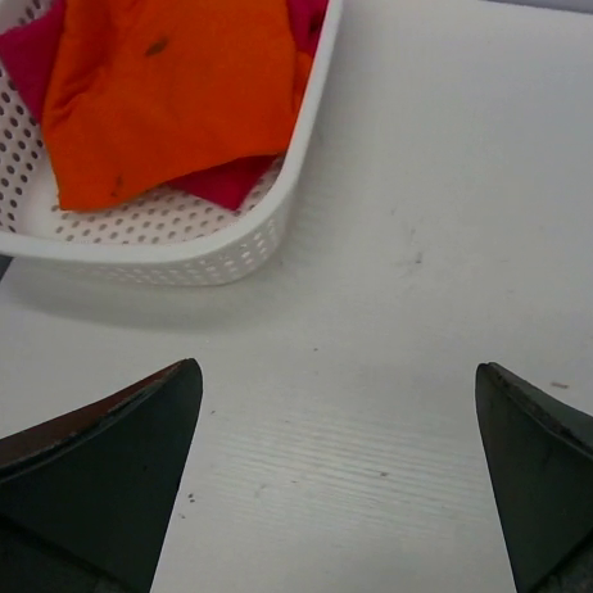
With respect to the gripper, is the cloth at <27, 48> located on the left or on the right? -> I'm going with left.
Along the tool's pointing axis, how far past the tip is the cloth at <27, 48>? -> Approximately 281 mm.
